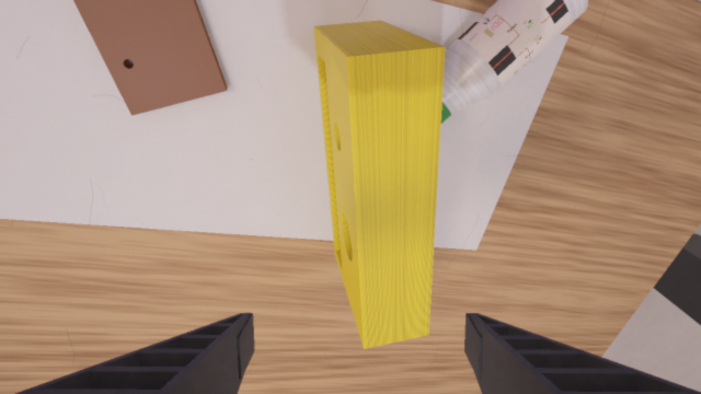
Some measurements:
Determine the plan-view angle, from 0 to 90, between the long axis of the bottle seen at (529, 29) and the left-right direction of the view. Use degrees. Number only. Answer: 42
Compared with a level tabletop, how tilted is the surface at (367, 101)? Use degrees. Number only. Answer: 0
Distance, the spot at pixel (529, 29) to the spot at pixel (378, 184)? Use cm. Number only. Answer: 16
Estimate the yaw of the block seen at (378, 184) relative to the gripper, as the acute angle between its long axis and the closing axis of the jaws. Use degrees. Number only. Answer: 88
